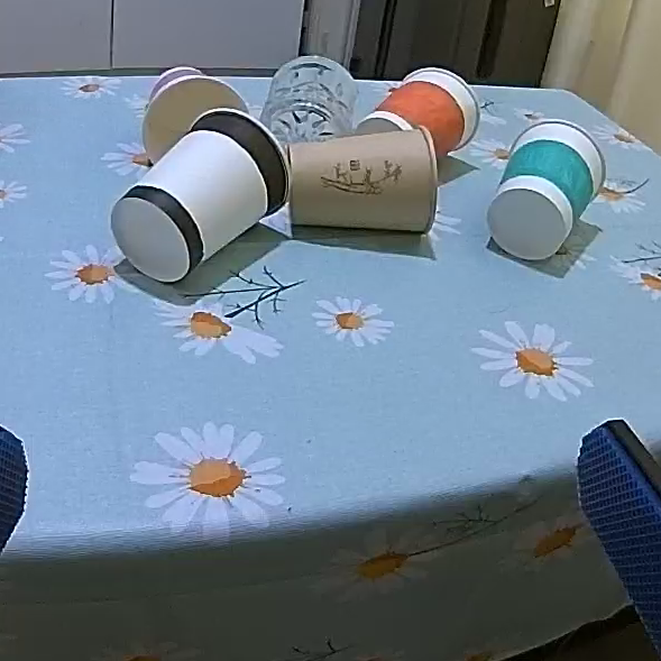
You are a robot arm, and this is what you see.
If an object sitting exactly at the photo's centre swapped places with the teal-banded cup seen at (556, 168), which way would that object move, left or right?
Right
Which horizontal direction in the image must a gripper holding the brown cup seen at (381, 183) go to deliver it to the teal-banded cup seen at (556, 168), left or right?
Right
